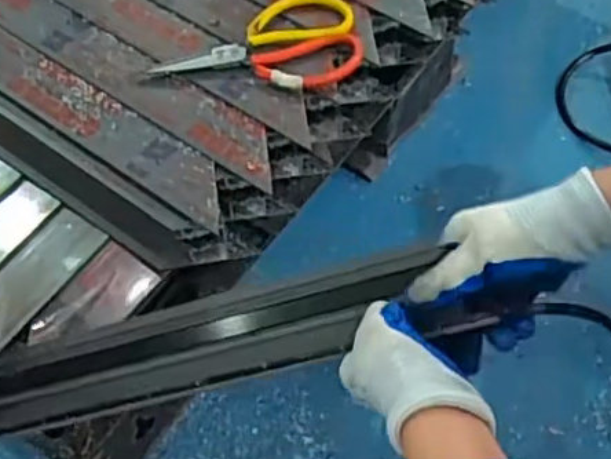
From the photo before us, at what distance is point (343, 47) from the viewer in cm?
72.5

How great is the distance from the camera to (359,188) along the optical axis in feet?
3.165

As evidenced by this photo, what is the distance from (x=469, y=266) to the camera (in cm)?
49.9

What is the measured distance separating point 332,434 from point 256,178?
309 millimetres

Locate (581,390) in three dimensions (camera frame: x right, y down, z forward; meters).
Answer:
(0.294, 0.172, 0.821)

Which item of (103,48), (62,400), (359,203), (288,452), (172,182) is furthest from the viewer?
(359,203)

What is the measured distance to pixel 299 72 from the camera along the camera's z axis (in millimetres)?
710

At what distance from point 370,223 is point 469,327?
433mm

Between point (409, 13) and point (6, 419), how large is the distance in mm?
506

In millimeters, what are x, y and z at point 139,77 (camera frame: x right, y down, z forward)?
(-155, -141, 731)

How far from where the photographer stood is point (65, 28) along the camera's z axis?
2.521ft

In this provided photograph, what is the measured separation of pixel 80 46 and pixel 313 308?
1.223 ft

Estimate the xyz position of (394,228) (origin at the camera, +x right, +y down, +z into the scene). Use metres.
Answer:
(0.107, -0.002, 0.933)

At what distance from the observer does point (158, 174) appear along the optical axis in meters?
0.677

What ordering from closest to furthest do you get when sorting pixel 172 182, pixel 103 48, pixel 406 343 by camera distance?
pixel 406 343 < pixel 172 182 < pixel 103 48

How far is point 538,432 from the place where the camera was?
805mm

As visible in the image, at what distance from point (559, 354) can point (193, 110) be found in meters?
0.465

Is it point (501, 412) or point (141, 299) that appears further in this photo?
point (501, 412)

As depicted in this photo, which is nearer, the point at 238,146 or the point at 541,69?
the point at 238,146

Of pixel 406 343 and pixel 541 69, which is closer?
pixel 406 343

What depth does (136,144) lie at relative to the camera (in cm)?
69.3

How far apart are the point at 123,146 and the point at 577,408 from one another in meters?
0.534

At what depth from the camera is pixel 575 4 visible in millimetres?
1066
